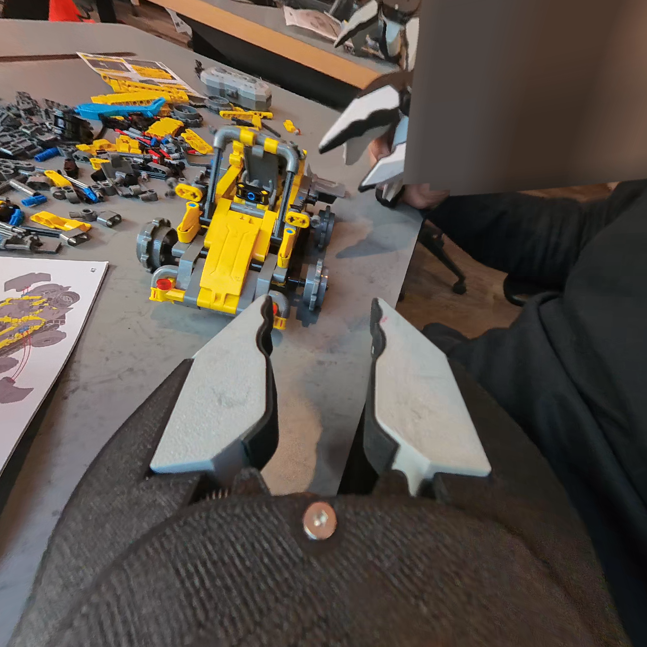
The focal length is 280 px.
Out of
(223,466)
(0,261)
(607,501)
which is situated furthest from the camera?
(0,261)

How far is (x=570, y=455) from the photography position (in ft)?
0.559

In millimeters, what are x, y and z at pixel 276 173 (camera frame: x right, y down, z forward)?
(-33, -107, 200)

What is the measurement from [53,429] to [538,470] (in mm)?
193

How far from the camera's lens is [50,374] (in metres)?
0.145

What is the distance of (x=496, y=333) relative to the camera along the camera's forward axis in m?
0.274

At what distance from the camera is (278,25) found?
1.951 ft

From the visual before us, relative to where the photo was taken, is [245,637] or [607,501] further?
[607,501]

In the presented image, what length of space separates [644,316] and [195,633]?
235mm

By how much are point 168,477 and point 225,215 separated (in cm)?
16.9

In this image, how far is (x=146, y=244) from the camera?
0.592 ft

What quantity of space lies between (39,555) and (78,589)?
0.349 feet

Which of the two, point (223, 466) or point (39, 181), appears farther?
point (39, 181)

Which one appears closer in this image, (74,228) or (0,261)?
(0,261)

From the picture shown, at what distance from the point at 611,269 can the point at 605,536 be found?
0.523 feet

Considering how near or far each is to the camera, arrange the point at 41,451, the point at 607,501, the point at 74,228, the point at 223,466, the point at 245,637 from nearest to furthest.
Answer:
the point at 245,637
the point at 223,466
the point at 41,451
the point at 607,501
the point at 74,228

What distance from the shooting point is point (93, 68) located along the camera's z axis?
41.5 centimetres

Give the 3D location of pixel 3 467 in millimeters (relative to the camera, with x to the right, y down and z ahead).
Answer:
(-129, 58, 112)

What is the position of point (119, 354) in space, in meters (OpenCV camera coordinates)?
(-0.121, 0.018, 0.164)

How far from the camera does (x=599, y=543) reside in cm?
14.6

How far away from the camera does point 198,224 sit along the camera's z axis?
186 millimetres

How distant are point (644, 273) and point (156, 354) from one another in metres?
0.298

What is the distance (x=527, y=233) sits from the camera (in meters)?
0.362
